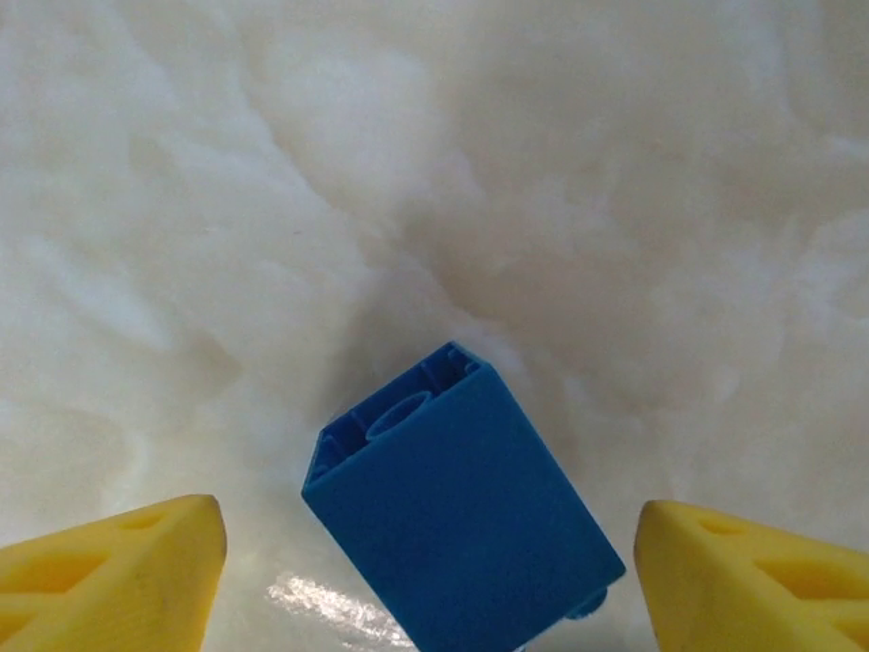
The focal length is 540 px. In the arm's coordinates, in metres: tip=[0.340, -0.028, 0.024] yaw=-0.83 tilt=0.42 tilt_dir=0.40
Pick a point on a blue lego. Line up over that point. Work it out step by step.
Blue lego: at (455, 524)
Spot straight below the gripper: (430, 525)
Offset right in the picture ≈ 0.000 m
Offset up in the picture ≈ 0.009 m
Picture right, in the arm's axes = (cos(yaw), sin(yaw)) = (cos(-0.83), sin(-0.83)) = (0.675, -0.738)
Picture up, in the arm's axes = (-sin(yaw), cos(yaw)) = (0.738, 0.675)
Move = offset right · picture right + offset up · picture up = 0.000 · (0.675, -0.738) + 0.009 · (0.738, 0.675) = (0.007, 0.006) m
Target = tip + move = (0.340, -0.028) + (0.007, 0.006) = (0.347, -0.022) m
Distance to move = √(0.007² + 0.006²) = 0.009 m
Already lined up (within 0.02 m)? 0.009 < 0.02, so yes
